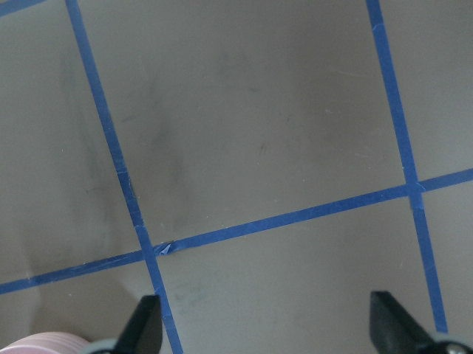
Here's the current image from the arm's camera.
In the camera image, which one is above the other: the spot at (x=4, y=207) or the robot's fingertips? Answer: the spot at (x=4, y=207)
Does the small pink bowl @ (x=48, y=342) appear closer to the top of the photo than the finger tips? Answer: no
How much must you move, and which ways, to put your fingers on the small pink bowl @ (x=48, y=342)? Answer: left: 16.8 cm, down: 8.9 cm and forward: 10.8 cm
